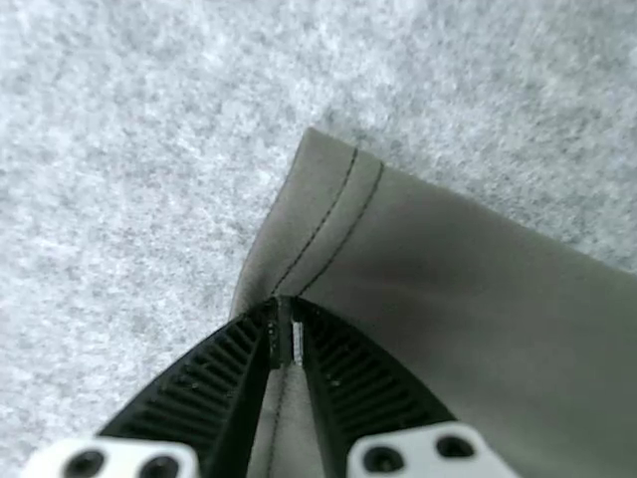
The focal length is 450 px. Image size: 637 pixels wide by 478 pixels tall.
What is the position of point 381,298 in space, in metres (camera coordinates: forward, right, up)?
(0.120, 0.020, -0.017)

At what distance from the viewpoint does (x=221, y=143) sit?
10.6cm

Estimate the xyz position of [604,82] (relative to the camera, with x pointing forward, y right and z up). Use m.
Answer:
(0.103, 0.067, 0.034)

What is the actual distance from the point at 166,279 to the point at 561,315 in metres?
0.104

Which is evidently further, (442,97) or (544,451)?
(544,451)

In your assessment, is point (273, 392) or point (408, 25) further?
point (273, 392)

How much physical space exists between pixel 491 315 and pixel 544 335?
16 millimetres

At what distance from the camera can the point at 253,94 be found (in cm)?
10.2

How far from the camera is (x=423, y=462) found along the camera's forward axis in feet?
0.227

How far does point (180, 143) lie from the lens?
10.6 cm

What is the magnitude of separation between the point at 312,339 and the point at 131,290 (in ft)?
0.168

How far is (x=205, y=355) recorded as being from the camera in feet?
0.315

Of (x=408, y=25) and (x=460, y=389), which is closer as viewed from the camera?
(x=408, y=25)

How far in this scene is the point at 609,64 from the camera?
0.101m

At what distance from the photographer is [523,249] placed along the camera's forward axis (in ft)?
0.375

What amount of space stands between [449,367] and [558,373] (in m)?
0.030

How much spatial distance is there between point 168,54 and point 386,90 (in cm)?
4.9

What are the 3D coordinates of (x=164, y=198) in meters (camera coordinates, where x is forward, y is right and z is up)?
(0.111, -0.035, 0.008)

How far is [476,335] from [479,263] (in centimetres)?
2.1

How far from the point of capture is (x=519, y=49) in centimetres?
10.0

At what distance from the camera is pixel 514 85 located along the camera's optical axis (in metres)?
0.102
